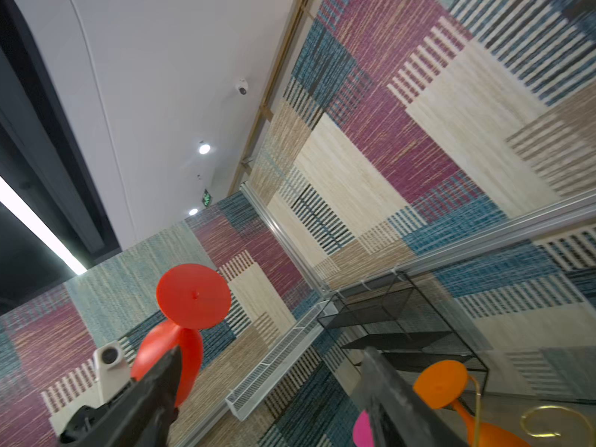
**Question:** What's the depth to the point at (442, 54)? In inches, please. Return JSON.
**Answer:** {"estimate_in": 18.3}

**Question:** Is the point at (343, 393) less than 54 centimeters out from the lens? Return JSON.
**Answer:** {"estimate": false}

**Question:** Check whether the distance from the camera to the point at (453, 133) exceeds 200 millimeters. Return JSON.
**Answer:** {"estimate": true}

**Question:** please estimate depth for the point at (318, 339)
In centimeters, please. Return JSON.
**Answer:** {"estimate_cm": 95.6}

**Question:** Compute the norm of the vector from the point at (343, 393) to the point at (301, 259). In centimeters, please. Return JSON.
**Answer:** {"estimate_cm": 46.4}

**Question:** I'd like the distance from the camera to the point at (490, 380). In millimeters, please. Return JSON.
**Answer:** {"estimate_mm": 724}

